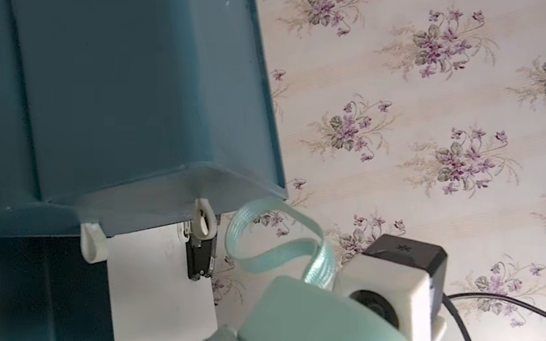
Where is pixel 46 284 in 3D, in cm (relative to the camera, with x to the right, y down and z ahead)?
(-19.7, 9.3, 35.9)

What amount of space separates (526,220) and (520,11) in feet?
1.172

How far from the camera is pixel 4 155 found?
172 mm

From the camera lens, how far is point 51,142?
169mm

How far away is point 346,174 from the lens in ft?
2.886

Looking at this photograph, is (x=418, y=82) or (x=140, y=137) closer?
(x=140, y=137)

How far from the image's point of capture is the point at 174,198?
218mm

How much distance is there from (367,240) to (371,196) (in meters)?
0.082

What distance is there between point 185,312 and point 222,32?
51.4 centimetres

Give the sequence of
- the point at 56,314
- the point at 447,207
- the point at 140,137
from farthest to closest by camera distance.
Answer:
1. the point at 447,207
2. the point at 56,314
3. the point at 140,137

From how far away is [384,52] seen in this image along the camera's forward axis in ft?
2.957

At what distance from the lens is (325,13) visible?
0.929m

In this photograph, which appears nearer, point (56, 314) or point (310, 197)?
point (56, 314)

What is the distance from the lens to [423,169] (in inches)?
33.85

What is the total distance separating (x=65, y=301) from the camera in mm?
356

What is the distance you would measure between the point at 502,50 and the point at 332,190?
388 millimetres

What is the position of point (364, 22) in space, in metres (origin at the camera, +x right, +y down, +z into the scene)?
(0.176, -0.262, 0.914)

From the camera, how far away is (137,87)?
0.542 ft

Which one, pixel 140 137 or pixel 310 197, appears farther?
pixel 310 197

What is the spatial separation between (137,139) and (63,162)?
32mm

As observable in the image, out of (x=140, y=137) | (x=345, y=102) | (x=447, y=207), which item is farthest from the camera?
(x=345, y=102)

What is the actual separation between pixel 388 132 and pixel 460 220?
20.7 centimetres

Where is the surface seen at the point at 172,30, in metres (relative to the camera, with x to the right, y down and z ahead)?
(-0.038, -0.047, 0.167)
